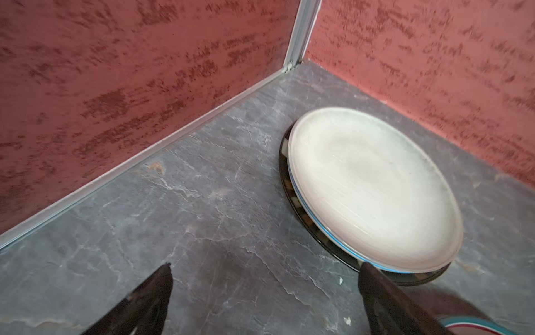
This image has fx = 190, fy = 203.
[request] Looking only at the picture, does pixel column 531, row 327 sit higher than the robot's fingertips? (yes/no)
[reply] No.
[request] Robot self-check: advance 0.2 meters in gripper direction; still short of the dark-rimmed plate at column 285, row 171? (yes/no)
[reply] No.
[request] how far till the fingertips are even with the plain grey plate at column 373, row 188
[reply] The plain grey plate at column 373, row 188: 5.0 inches.
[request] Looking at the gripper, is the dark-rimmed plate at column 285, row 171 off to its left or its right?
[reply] Right, I think.
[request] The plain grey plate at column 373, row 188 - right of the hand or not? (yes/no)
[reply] Yes.
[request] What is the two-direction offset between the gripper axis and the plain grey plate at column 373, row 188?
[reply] Move 5.2 inches to the right and 1.4 inches down.
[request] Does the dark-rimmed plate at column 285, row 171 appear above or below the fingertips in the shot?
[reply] In the shot, the dark-rimmed plate at column 285, row 171 is above the fingertips.
